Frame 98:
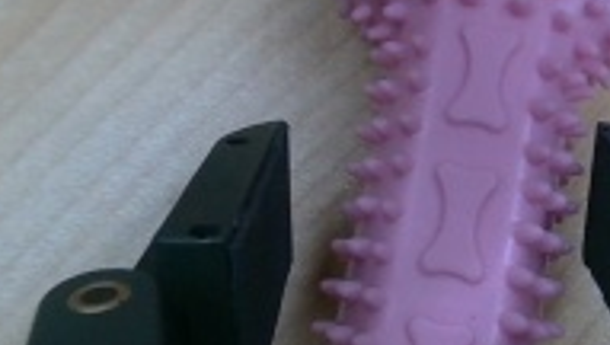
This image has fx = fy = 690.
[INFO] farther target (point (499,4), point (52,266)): Point (52,266).
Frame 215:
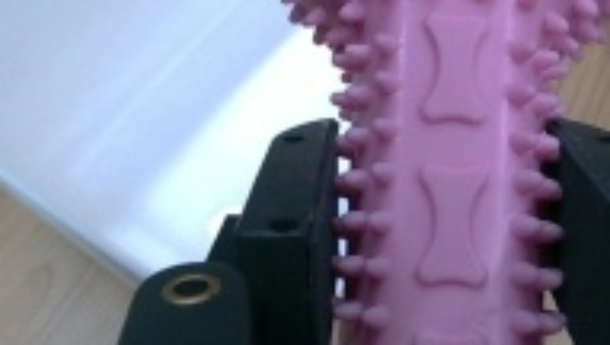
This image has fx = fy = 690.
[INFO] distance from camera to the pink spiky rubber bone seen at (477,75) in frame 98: 8.0 centimeters.
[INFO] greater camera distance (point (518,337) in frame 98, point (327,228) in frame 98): Point (327,228) in frame 98.
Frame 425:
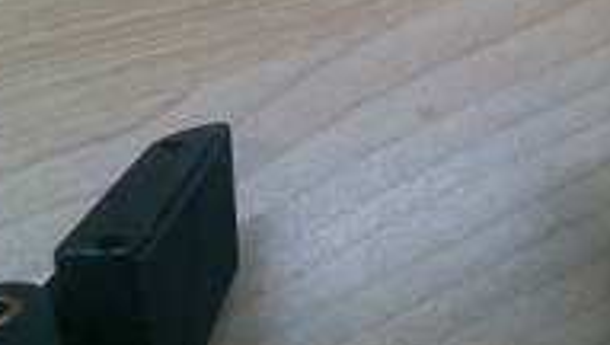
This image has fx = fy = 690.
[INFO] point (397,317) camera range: 10.2 centimeters.
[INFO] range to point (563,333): 9.9 centimeters.
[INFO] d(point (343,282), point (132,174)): 3.9 centimeters.
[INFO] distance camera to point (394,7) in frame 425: 12.8 centimeters.
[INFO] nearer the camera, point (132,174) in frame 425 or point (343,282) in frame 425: Point (132,174) in frame 425.
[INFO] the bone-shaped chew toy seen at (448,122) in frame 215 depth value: 8.1 centimeters.
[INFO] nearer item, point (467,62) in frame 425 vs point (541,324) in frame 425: Point (541,324) in frame 425.
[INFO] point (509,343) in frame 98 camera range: 7.3 centimeters.
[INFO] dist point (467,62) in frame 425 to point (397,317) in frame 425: 4.8 centimeters.
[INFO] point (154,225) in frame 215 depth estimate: 30.4 centimeters.
